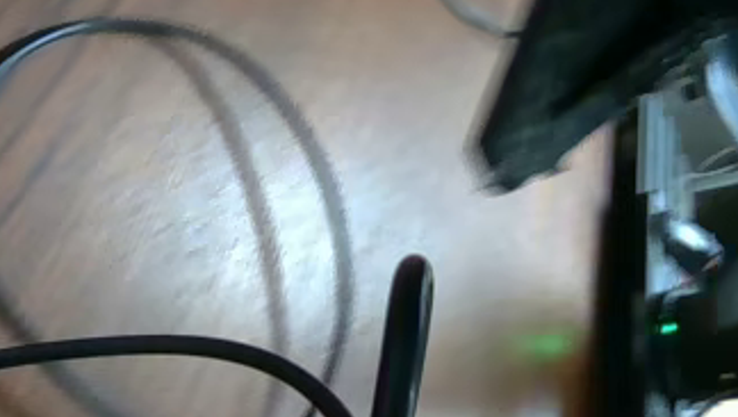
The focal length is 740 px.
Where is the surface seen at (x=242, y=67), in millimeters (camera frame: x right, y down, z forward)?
(-43, -48, 256)

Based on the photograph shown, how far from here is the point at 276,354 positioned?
0.782 feet

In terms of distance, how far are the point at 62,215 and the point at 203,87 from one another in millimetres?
67

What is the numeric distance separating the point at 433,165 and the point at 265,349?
132 mm

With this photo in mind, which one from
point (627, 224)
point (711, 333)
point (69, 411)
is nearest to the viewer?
point (69, 411)

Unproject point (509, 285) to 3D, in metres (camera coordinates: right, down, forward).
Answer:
(0.069, 0.038, 0.360)

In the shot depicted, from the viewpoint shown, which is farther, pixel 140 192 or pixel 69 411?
pixel 140 192

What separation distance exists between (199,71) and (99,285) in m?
0.079

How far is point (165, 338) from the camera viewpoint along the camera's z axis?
0.208 metres

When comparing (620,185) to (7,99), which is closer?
(7,99)

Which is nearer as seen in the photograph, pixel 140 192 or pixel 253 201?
pixel 140 192

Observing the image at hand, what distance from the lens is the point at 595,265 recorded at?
443 millimetres

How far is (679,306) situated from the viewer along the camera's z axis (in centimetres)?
41.8

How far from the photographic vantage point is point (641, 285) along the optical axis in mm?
432

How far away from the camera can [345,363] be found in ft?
0.857

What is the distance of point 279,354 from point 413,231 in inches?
3.67

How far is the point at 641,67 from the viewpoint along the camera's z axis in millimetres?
148

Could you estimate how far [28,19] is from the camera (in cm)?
20.0

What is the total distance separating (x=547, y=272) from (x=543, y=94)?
0.276 metres

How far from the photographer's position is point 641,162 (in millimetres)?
491

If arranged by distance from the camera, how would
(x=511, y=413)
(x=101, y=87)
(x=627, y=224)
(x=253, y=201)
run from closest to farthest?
(x=101, y=87) < (x=253, y=201) < (x=511, y=413) < (x=627, y=224)

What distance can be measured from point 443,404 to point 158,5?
0.184 metres

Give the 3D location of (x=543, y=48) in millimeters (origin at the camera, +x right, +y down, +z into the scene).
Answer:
(30, -27, 126)
